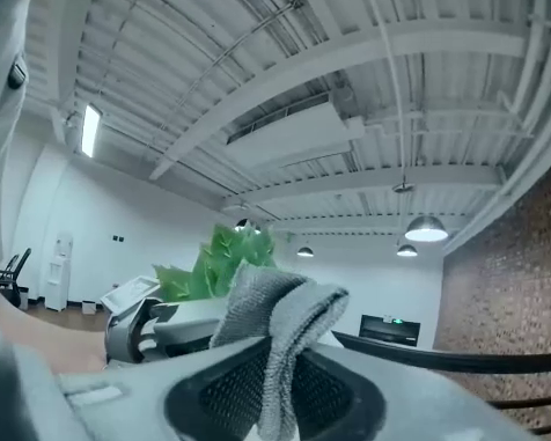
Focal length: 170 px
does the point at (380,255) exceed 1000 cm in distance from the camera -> No.
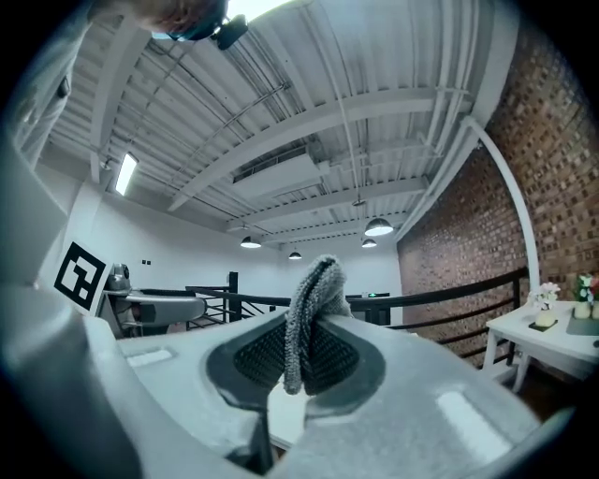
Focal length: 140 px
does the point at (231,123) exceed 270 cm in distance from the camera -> No.
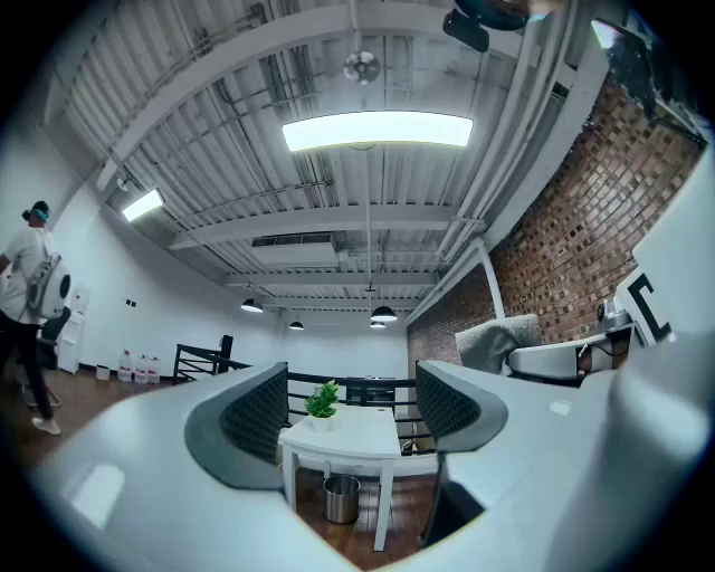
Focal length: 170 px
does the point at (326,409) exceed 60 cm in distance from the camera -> Yes.
